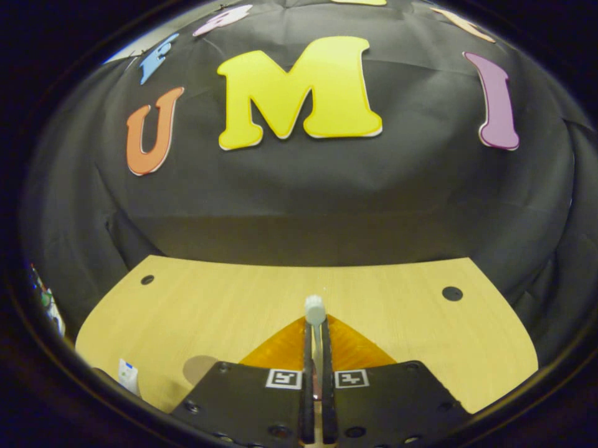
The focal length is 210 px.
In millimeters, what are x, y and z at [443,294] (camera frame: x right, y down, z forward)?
(286, 151, 311)

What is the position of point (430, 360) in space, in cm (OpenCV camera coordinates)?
(18.8, 21.9, 18.3)

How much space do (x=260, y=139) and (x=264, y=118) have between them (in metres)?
0.05

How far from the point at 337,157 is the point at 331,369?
1.164ft

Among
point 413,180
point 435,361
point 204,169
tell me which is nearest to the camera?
point 435,361

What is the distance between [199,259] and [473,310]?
0.69m

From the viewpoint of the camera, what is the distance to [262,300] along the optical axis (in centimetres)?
37.5

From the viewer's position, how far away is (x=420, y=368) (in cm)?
5.4

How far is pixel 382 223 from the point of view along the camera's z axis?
0.39m

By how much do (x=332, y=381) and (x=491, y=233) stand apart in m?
0.55

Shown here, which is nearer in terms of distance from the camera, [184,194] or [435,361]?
[435,361]

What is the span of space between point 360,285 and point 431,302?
0.15 m

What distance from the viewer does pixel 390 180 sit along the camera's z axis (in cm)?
34.8

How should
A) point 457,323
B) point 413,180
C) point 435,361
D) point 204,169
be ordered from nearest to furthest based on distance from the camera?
point 435,361
point 457,323
point 413,180
point 204,169

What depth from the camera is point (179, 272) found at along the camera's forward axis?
494mm

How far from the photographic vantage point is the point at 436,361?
177mm

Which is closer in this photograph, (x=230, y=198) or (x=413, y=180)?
(x=413, y=180)

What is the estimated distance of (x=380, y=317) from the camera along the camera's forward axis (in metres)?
0.30

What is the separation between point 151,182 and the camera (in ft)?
1.52

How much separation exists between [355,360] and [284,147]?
375mm

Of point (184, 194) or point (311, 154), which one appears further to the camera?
point (184, 194)

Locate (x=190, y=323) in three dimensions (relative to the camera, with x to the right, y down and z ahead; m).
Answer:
(-0.218, 0.210, 0.313)

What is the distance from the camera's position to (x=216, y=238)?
1.604 feet
